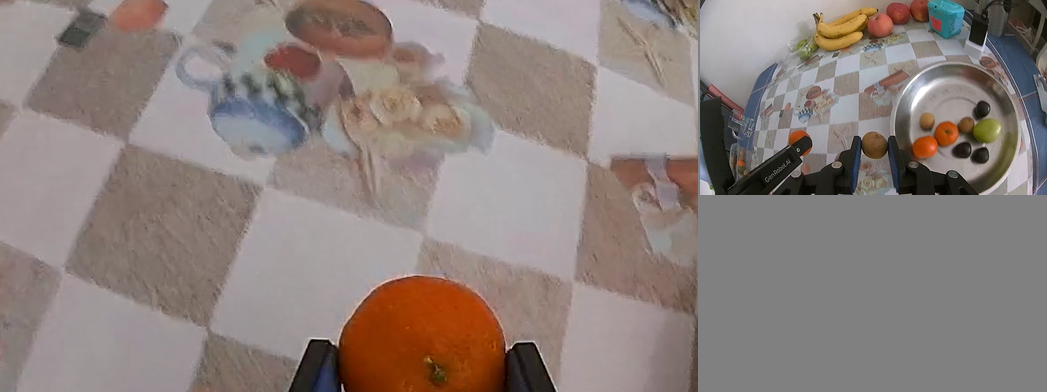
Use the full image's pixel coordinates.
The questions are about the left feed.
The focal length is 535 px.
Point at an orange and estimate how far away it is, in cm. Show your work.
Location: (421, 356)
Edges: (339, 356), (504, 365)
Size in pixels = sqrt((504 - 339)**2 + (365 - 356)**2) = 165 px
Real size ~ 3.6 cm
Distance = focal length * real size / size in pixels = 535 * 3.6 / 165 = 11.7 cm
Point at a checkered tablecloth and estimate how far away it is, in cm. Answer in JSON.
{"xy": [164, 211], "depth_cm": 19.7}
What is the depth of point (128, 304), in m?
0.179
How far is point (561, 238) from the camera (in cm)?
22.5
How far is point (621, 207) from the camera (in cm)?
23.7
